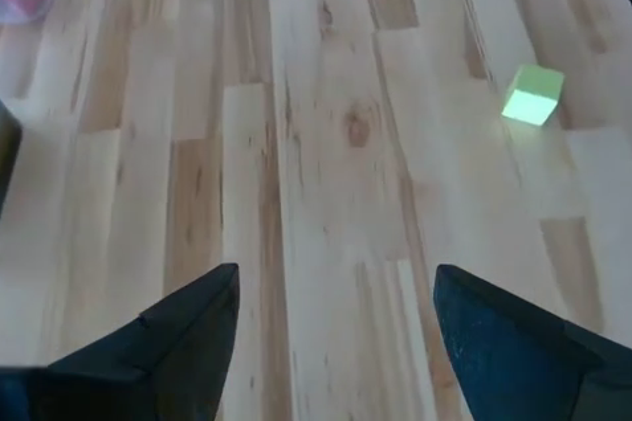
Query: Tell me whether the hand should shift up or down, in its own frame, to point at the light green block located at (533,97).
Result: up
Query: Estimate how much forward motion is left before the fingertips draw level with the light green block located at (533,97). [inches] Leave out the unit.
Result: 8.7
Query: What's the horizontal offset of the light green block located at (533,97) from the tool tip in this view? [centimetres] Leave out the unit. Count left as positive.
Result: -15.3
